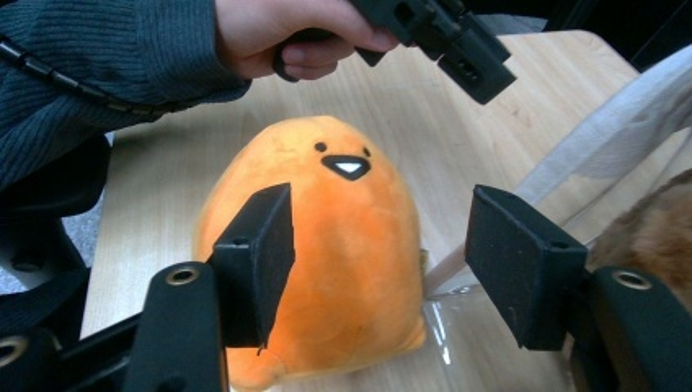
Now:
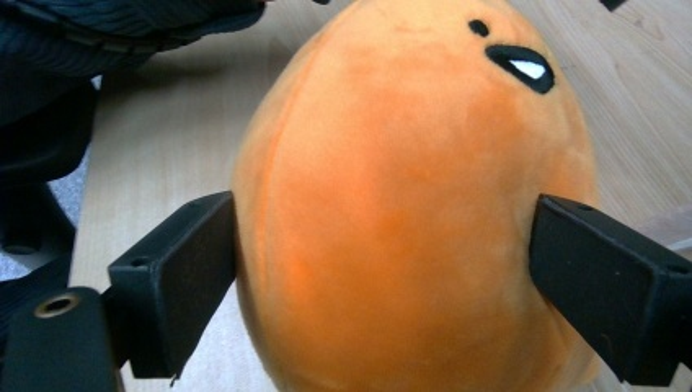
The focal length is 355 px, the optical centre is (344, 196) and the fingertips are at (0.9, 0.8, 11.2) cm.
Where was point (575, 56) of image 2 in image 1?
[466, 136]
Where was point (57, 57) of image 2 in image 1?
[99, 118]
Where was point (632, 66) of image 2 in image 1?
[505, 145]
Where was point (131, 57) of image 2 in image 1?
[148, 117]
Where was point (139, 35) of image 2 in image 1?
[158, 104]
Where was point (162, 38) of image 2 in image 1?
[174, 104]
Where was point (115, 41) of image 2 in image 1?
[140, 108]
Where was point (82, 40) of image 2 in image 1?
[118, 107]
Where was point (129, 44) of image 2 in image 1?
[150, 109]
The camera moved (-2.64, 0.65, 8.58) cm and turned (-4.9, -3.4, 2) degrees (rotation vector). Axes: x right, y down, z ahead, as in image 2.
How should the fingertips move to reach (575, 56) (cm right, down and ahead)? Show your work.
In image 1: (466, 136)
Lens distortion: small
Without the rotation = (466, 136) rotated by (4.9, 3.4, -2) degrees = (490, 98)
Parallax in x = 490 − 575 = -85 px
Pixels from centre = 490 − 344 = 146 px
Depth = (focal length × move right − pixels from centre × move ahead) / parallax = (355 × (-2.64) − 146 × 8.58) / (-85) = (-937.2 − 1252.68) / (-85) = -2189.88 / (-85) = 25.8 cm
Right of the camera ≈ 16.9 cm
Down from the camera ≈ -10.3 cm
From the fingertips = (right, down, depth) − fingertips = (16.9, -10.3, 25.8) − (0.9, 0.8, 11.2) = (16.0, -11.1, 14.6) cm
Between the fingers? no
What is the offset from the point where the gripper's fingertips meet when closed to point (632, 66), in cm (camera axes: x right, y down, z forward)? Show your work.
In image 1: (505, 145)
Lens distortion: small
Without the rotation = (505, 145) rotated by (4.9, 3.4, -2) degrees = (532, 105)
Parallax in x = 532 − 632 = -100 px
Pixels from centre = 532 − 344 = 188 px
Depth = (focal length × move right − pixels from centre × move ahead) / parallax = (355 × (-2.64) − 188 × 8.58) / (-100) = (-937.2 − 1613.04) / (-100) = -2550.24 / (-100) = 25.5 cm
Right of the camera ≈ 20.9 cm
Down from the camera ≈ -9.5 cm
From the fingertips = (right, down, depth) − fingertips = (20.9, -9.5, 25.5) − (0.9, 0.8, 11.2) = (20.0, -10.3, 14.3) cm
Between the fingers? no
